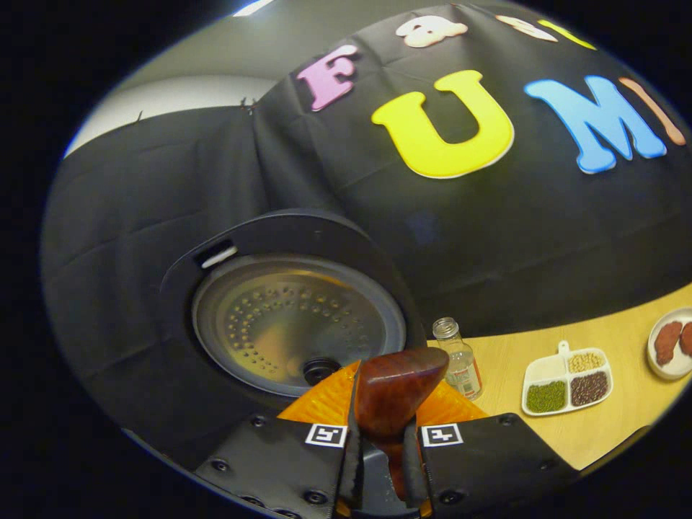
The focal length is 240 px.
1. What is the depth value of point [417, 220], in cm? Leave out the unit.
54
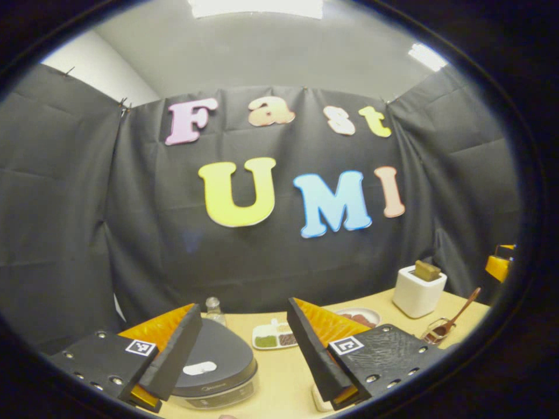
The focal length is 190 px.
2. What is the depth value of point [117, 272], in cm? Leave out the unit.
56
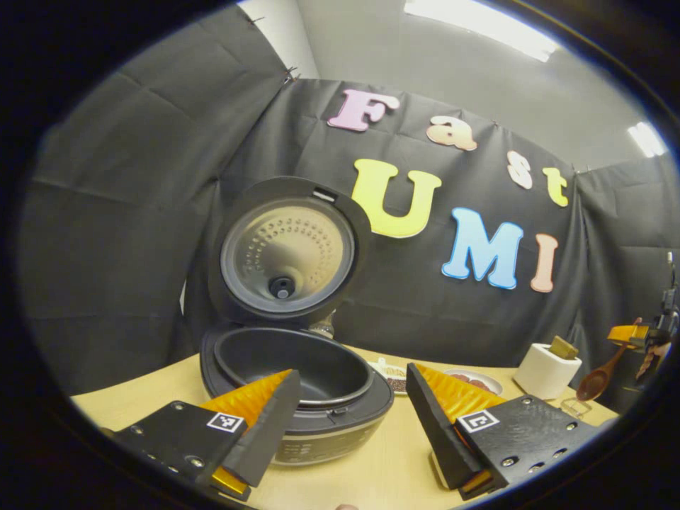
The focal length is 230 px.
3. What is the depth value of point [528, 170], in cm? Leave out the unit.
83
